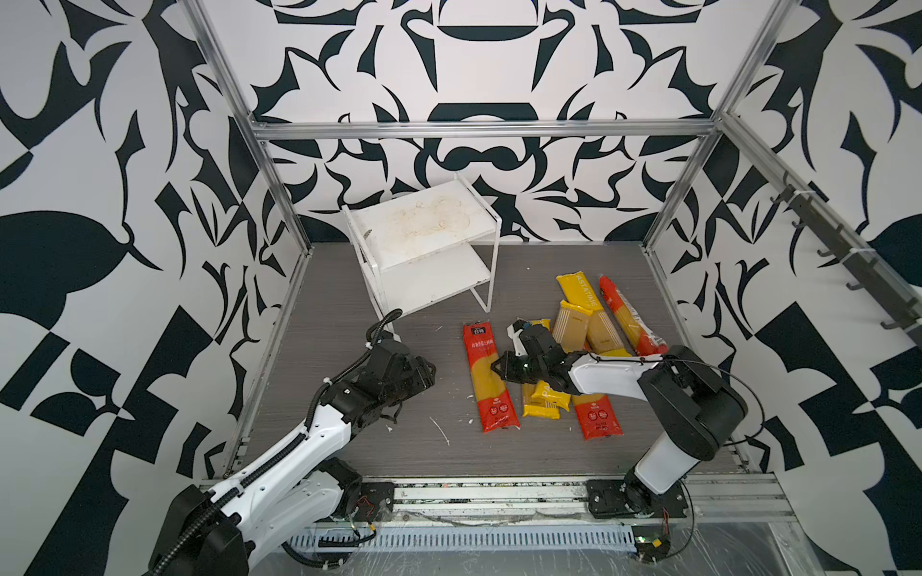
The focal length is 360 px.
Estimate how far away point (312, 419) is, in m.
0.536
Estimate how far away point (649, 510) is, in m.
0.685
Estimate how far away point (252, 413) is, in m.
0.903
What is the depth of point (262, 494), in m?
0.440
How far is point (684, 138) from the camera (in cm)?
100.1
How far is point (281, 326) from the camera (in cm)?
109.9
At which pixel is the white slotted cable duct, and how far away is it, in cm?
(427, 536), 72.1 cm
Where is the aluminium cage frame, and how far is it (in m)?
(894, 281), 0.560 m
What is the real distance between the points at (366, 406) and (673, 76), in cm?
100.1
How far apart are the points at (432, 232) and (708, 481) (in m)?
0.809
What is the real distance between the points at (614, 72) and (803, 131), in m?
0.402
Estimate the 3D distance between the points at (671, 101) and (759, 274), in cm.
47.5
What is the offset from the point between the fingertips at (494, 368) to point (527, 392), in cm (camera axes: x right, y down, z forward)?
7.8, 4.7, -4.8
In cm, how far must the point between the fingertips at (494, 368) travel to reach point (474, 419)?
13.6
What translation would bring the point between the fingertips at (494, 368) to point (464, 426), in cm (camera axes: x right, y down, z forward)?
-7.8, 12.0, -7.2
